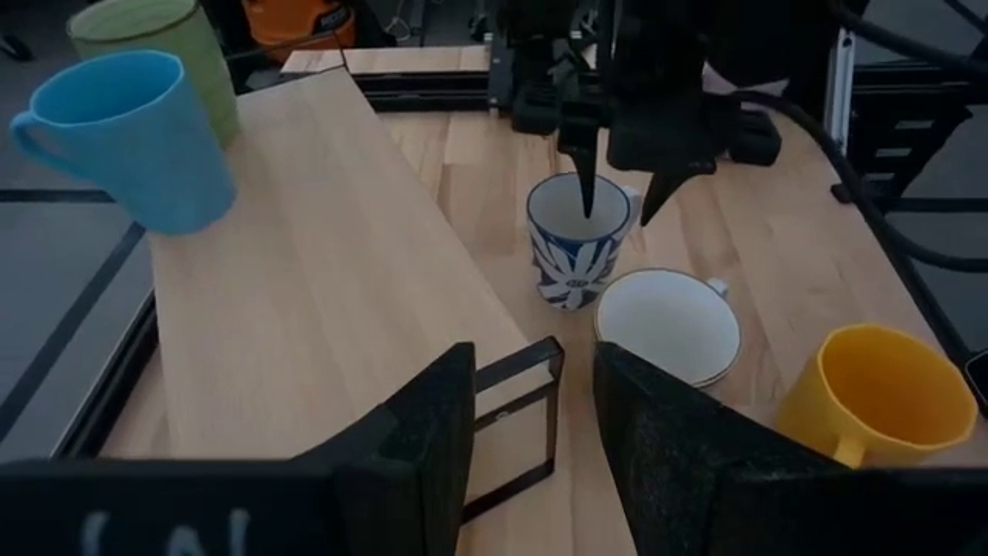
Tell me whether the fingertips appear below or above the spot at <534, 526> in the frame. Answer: above
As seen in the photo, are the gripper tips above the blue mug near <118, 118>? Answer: no
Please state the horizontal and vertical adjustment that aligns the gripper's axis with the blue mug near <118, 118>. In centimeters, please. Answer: 22.7 cm to the left, 4.7 cm up
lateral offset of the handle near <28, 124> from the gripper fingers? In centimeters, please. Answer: 29.1 cm to the left
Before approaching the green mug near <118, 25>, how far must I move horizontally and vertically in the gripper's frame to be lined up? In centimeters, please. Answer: 28.0 cm to the left, 10.7 cm up
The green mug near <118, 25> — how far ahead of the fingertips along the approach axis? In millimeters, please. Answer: about 295 mm
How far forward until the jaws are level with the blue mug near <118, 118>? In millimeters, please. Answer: about 199 mm
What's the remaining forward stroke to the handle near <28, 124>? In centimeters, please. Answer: about 21.3 cm
